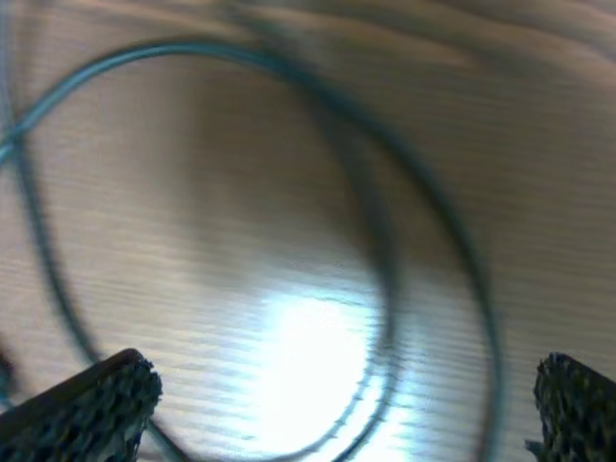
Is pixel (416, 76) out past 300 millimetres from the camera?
Nope.
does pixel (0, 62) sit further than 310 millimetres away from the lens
Nope.
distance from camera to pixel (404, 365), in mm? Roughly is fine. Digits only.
155
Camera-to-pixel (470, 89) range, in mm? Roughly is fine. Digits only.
140
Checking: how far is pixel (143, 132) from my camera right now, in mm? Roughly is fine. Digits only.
156
